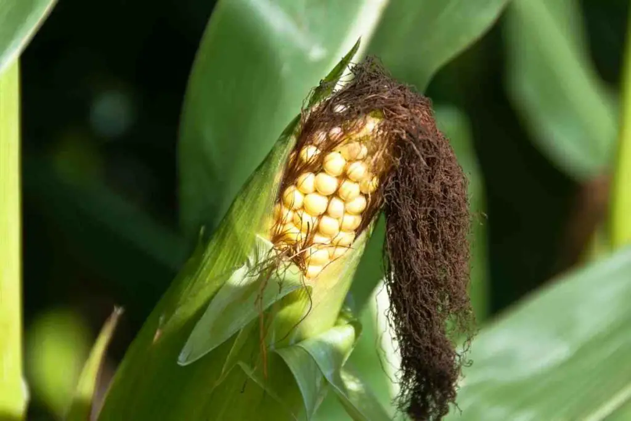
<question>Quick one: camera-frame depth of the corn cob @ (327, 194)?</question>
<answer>About 16 inches.</answer>
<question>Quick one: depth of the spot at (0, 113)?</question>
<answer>About 19 inches.</answer>
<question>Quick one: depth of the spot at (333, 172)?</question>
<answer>About 16 inches.</answer>
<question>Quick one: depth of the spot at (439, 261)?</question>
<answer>About 18 inches.</answer>
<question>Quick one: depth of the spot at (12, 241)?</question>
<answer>About 19 inches.</answer>
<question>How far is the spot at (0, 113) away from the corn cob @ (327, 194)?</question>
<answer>About 6 inches.</answer>
